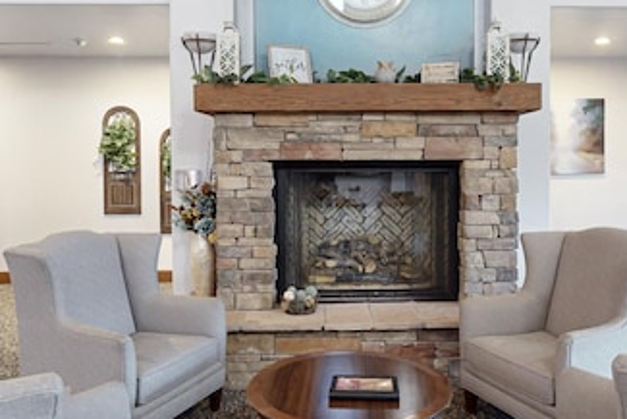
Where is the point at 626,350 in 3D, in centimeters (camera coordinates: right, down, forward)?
(144, 64, 258)

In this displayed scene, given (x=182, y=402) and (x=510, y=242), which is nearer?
(x=182, y=402)

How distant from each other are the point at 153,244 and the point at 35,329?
75 centimetres

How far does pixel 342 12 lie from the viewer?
13.2ft

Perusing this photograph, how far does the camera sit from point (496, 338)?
2933 mm

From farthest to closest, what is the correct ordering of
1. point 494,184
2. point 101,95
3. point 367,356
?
point 101,95 > point 494,184 > point 367,356

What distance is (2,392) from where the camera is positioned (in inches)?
49.6

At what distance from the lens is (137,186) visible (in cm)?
647

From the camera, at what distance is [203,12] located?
4.16 meters

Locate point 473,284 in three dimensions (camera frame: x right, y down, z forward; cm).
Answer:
(106, 49, 372)

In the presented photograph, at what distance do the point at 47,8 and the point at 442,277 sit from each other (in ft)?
12.1

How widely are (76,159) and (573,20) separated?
5.30 m

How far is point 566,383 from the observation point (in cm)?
205

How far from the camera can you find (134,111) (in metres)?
6.44

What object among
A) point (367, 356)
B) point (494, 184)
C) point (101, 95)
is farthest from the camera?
point (101, 95)

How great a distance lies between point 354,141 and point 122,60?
383 cm

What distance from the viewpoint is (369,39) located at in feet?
13.3

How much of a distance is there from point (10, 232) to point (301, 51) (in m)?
4.39

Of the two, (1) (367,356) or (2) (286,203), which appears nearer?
(1) (367,356)

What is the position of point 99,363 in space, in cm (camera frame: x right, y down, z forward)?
(-93, 67, 263)

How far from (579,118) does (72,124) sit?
5724 millimetres

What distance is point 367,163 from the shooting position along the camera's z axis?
3.83m

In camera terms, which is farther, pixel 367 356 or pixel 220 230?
pixel 220 230
